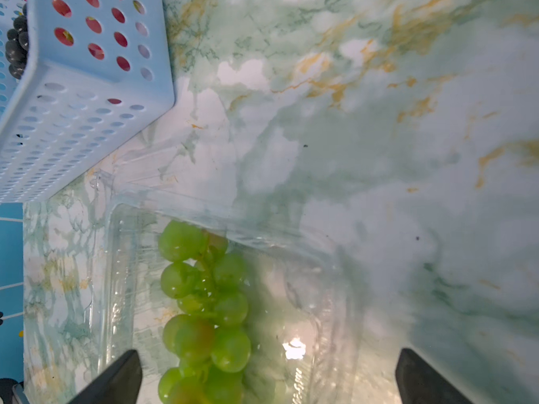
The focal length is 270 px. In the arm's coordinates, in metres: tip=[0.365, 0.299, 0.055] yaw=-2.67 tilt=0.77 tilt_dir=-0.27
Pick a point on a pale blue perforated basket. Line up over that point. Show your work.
Pale blue perforated basket: pixel (64, 115)
Where the gripper would land: (313, 327)
Error right in the image ≈ -0.154 m
Error up in the image ≈ 0.112 m
Image right, in the arm's axes = (cos(yaw), sin(yaw)) = (cos(-2.67), sin(-2.67)) = (-0.891, -0.454)
Image up, in the arm's axes = (-sin(yaw), cos(yaw)) = (0.454, -0.891)
Move = error right × image right + error up × image up = -0.154 × (-0.891, -0.454) + 0.112 × (0.454, -0.891) = (0.188, -0.030) m
New position = tip + move = (0.365, 0.299) + (0.188, -0.030) = (0.553, 0.269) m
Length of the move = √(0.188² + (-0.030)²) = 0.190 m
Already lined up (within 0.02 m)? 0.190 ≥ 0.02, so no
